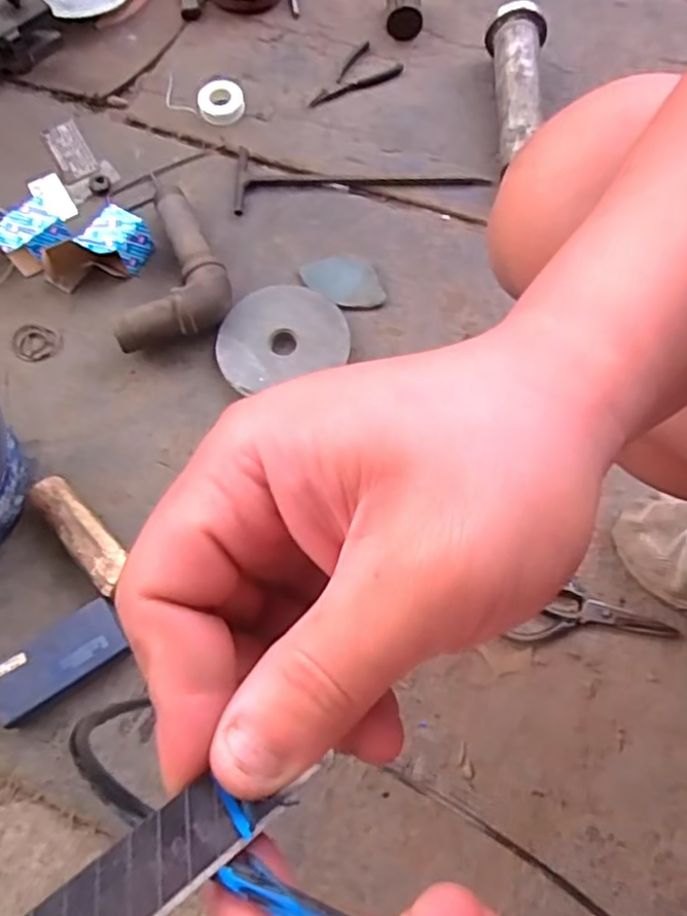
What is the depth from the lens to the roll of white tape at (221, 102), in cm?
97.9
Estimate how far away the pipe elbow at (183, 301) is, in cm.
85.2
